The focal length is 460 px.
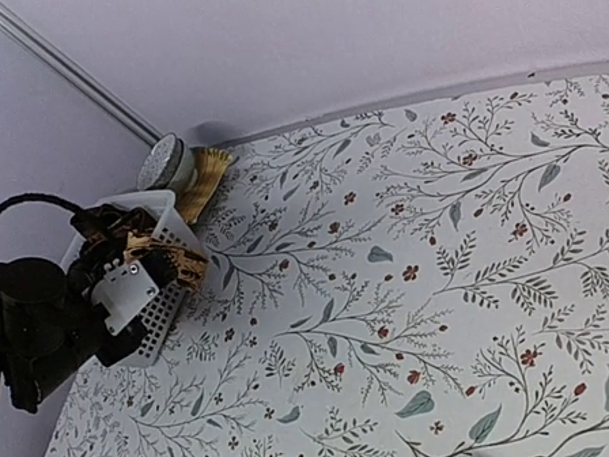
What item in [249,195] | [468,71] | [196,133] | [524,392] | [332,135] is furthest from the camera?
[196,133]

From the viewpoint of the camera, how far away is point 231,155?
0.722m

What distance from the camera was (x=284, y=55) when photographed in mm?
607

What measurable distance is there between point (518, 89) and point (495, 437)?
354 mm

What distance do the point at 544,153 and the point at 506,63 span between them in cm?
14.5

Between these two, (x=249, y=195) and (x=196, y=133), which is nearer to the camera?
(x=249, y=195)

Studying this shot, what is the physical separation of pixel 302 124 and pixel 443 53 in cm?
25.6

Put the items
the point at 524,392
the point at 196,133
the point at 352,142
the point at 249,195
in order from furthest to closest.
1. the point at 196,133
2. the point at 249,195
3. the point at 352,142
4. the point at 524,392

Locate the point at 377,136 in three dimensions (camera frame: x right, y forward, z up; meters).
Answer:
(0.089, 0.558, 0.113)

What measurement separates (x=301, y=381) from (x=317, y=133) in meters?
0.357

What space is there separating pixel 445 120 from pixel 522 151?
0.377 feet

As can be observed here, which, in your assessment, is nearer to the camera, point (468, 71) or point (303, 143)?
point (468, 71)

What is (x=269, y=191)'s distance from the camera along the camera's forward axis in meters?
0.646

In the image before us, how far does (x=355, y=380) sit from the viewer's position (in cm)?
39.1

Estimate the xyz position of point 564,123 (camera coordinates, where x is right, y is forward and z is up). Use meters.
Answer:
(0.248, 0.389, 0.104)

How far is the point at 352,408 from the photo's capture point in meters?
0.375

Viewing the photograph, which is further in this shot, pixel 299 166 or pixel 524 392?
pixel 299 166

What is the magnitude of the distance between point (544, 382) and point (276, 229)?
14.98 inches

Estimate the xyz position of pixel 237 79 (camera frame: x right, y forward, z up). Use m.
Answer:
(-0.104, 0.691, 0.231)

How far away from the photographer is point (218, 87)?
2.384 ft

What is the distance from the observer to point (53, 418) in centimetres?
77.0

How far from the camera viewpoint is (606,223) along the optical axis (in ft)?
1.028

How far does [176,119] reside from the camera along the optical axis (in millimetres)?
862
